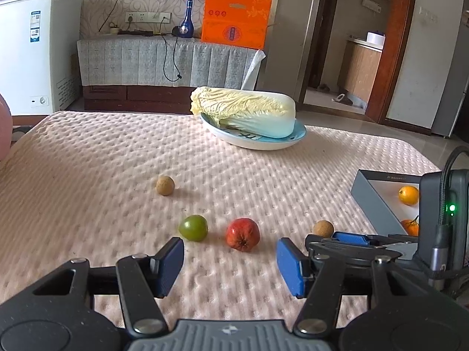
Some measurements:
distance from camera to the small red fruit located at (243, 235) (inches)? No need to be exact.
Roughly 10 in from the viewpoint.
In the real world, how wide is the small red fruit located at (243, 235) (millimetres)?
33 mm, roughly.
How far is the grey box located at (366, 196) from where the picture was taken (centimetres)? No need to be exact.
About 35 cm.
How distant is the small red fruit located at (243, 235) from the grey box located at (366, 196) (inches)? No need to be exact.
Around 8 in, point to point.
